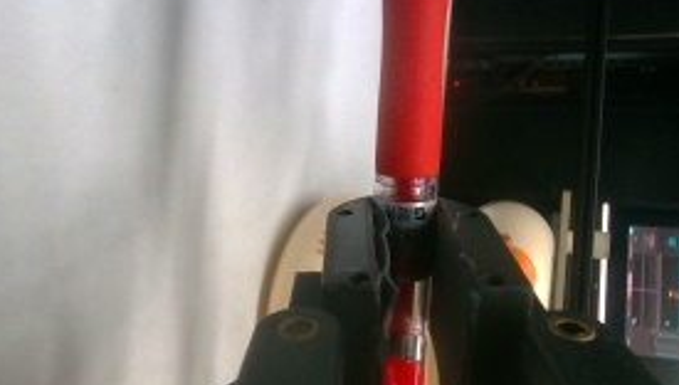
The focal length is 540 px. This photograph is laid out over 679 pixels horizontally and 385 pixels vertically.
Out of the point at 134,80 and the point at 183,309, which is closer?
the point at 134,80

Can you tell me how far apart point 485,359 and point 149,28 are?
11.7 cm

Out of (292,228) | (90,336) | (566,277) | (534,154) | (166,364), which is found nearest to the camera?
(90,336)

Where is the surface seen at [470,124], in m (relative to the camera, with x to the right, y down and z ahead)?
(0.473, -0.243, 1.939)

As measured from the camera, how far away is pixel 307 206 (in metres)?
0.232

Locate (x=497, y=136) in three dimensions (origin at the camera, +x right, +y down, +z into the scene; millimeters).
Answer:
(555, -193, 1881)

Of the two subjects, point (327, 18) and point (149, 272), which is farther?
point (327, 18)

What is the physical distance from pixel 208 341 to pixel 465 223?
110 mm

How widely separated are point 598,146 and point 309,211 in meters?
1.026

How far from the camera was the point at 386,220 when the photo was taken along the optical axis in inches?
3.77

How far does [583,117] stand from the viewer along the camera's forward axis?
1.119m

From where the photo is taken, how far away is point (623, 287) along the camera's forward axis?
1.560 m

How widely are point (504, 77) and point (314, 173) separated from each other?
75.84 inches

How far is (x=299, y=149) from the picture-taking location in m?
0.222

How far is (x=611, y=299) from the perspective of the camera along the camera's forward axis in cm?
156.8

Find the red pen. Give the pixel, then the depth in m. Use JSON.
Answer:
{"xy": [411, 80], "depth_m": 0.088}

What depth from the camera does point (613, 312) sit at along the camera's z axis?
61.52 inches

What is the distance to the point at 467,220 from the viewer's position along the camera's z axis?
0.300 ft
